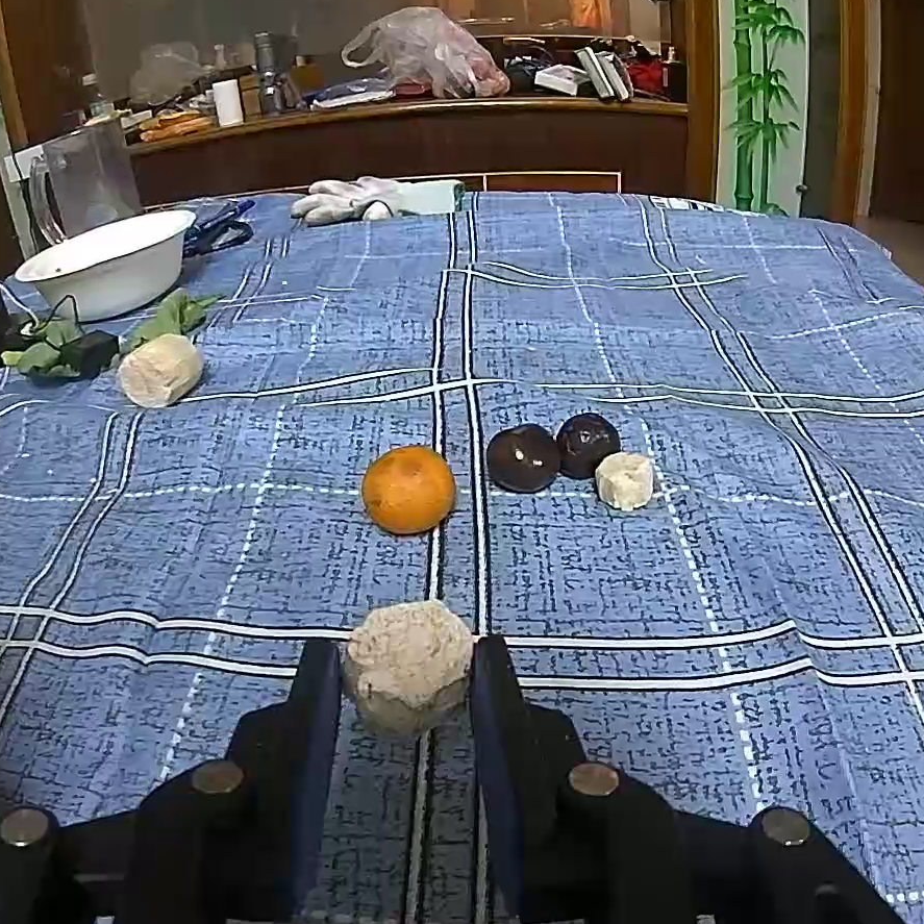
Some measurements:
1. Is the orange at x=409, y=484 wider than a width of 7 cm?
No
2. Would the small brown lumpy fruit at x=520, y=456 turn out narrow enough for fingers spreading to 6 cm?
Yes
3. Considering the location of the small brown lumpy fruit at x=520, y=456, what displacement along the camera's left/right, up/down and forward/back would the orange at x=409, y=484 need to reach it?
Right 4.0 cm, up 1.1 cm and forward 1.7 cm
